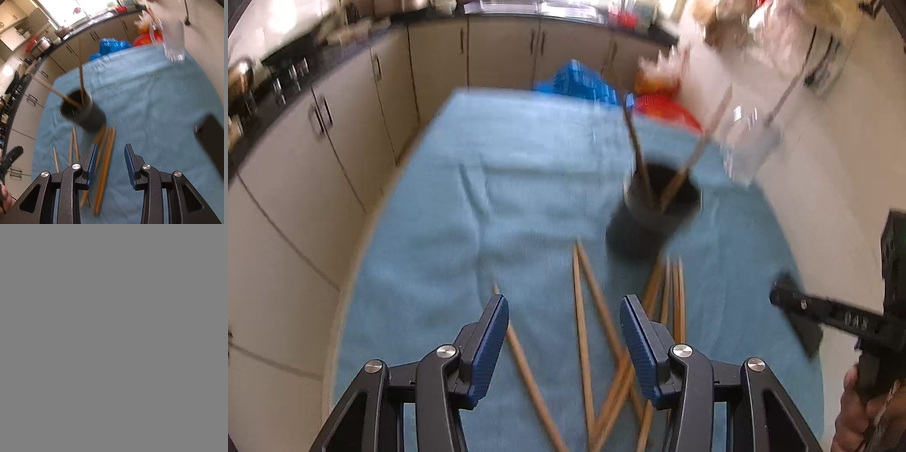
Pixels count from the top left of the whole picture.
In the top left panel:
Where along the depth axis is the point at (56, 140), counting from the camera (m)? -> 0.325 meters
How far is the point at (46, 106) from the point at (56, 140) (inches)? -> 9.3 inches
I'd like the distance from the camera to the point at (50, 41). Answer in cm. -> 117.7 centimeters
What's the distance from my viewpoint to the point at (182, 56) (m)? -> 0.278 meters
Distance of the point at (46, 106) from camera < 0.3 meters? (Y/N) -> N
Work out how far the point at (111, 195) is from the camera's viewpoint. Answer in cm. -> 18.4 centimeters
